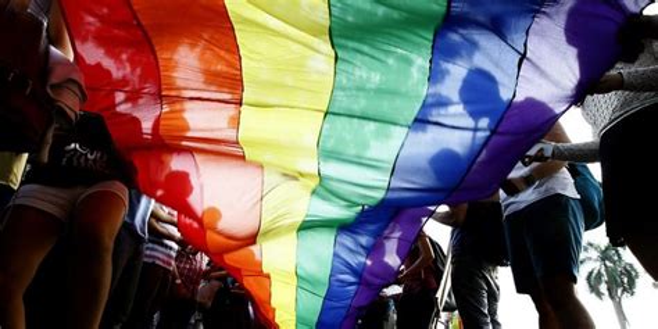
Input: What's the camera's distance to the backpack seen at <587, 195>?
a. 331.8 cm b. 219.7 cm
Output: a
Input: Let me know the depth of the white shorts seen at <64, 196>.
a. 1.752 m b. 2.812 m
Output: b
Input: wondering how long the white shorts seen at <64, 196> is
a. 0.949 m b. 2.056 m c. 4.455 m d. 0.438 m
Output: d
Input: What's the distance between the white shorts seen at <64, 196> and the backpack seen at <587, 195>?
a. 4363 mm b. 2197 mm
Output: b
